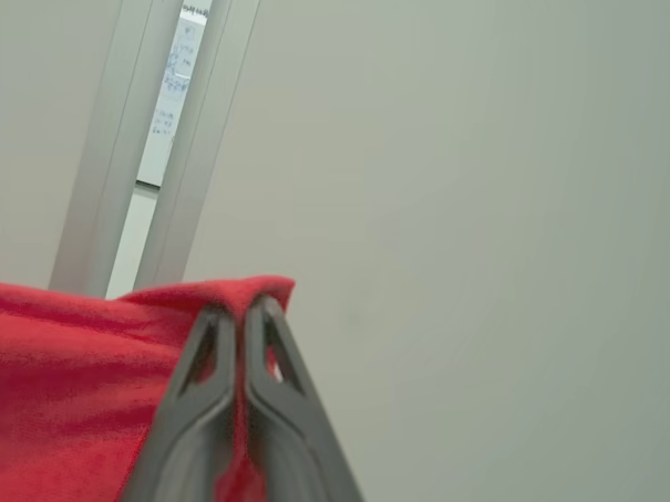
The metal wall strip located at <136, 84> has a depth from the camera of 34.8 centimetres.
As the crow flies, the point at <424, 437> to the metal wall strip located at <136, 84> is 31.6 centimetres.
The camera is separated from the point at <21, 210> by 33.5 centimetres.
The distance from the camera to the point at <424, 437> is 40.5 centimetres.
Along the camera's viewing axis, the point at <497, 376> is 41.4 centimetres out.
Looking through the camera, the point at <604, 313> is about 42.6 centimetres away.
